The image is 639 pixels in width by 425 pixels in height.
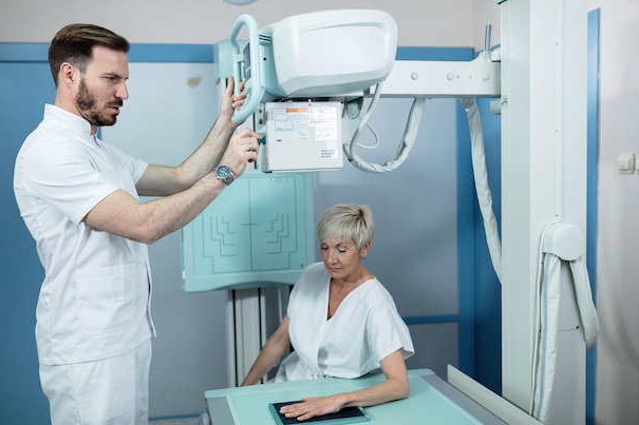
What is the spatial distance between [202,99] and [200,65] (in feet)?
0.48

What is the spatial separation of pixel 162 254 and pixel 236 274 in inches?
28.9

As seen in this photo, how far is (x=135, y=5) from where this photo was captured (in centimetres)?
282

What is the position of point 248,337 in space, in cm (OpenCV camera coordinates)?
(-26, 46, 245)

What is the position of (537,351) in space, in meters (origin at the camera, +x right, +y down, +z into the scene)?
(0.53, 0.34, 1.61)

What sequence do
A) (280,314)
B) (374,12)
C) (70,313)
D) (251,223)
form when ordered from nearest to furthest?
(374,12) → (70,313) → (251,223) → (280,314)

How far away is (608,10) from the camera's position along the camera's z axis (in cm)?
215

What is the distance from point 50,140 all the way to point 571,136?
123cm

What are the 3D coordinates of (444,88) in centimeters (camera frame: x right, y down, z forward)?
(31, -31, 166)

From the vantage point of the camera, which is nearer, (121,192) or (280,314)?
(121,192)

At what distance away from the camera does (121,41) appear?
1.69 m

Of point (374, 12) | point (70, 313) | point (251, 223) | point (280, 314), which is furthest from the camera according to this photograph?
point (280, 314)

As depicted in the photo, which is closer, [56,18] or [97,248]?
[97,248]

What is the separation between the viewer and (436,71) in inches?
65.1

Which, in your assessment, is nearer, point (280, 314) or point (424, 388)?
point (424, 388)

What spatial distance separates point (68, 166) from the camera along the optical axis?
4.99ft

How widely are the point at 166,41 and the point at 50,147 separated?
1.44m

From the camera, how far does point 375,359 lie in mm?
2011

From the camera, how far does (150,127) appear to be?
290cm

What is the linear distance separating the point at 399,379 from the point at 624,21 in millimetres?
1313

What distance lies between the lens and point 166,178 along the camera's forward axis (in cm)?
203

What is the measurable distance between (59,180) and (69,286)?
0.89ft

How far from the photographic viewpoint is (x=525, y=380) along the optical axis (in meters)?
1.64
